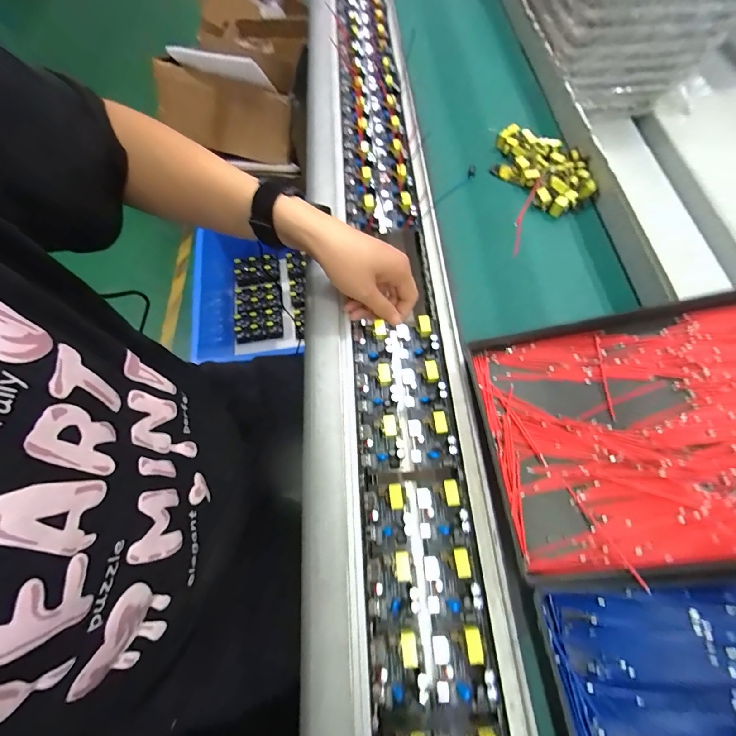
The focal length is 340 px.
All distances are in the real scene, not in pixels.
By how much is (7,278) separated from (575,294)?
1.526ft

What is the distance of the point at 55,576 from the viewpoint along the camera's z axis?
0.174 meters

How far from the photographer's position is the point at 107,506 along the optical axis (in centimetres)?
20.7

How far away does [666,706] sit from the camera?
20.9 centimetres

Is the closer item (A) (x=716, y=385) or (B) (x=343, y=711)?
(B) (x=343, y=711)

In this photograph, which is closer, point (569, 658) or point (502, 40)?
point (569, 658)

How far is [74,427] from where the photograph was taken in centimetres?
19.2

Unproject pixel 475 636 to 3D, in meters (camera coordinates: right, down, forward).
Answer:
(0.077, 0.194, 0.248)

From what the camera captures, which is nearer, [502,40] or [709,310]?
[709,310]

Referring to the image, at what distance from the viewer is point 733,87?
67.8cm

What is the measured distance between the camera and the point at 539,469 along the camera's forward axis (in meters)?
0.281

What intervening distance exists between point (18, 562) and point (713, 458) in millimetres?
428

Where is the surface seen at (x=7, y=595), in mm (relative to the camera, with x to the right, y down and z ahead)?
(-162, 102, 154)

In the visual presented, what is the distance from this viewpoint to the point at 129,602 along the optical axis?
0.744ft

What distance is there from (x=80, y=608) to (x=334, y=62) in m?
0.746

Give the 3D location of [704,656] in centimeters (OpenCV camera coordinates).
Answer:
(20.4, 17.6, 20.9)

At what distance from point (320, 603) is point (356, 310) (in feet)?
0.858

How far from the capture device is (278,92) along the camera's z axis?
1.094 metres

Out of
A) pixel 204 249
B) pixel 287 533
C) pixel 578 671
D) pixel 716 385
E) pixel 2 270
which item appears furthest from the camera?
pixel 204 249

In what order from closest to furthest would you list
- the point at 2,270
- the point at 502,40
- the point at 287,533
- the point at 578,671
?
the point at 2,270 → the point at 578,671 → the point at 287,533 → the point at 502,40

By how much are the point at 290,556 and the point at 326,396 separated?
0.550ft

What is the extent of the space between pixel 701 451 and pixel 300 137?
124.7 cm

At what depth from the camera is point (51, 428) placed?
18.1 centimetres
